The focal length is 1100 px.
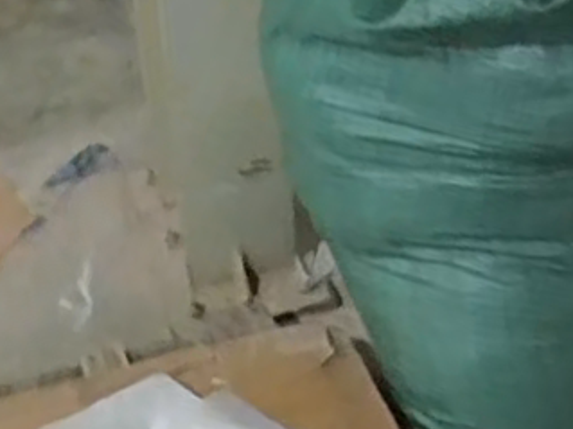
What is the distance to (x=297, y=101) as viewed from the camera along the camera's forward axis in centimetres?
146.2

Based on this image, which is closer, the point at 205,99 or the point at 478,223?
the point at 478,223

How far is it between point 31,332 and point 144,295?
21.0 centimetres

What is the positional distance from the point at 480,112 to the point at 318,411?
0.533 meters

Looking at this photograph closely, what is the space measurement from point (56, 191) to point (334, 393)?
87.0cm

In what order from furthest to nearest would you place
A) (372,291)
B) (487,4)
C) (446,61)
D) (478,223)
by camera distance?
(372,291) > (478,223) > (446,61) > (487,4)

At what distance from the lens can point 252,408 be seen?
160.8 centimetres

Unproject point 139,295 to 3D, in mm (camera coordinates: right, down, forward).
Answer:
(-267, 146, 2007)

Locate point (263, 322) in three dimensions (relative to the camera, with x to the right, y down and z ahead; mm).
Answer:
(-37, 168, 1752)

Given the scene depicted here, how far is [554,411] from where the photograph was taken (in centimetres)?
162.8

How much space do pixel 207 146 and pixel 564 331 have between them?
63.6 cm

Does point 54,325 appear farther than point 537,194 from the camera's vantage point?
Yes

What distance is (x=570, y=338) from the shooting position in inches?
62.40

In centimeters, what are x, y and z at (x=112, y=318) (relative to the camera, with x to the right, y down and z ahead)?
(-31.1, 18.5, 197.4)

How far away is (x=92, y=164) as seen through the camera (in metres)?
2.300

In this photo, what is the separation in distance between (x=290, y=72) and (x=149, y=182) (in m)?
0.765

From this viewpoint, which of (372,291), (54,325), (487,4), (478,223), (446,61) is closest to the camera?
(487,4)

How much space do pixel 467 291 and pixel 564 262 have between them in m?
0.137

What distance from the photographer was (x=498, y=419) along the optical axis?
5.337 ft

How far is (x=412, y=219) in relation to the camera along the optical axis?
1499 mm

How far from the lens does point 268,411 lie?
1.620 m

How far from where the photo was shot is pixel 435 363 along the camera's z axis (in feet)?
5.325

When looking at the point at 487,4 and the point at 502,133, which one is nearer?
the point at 487,4
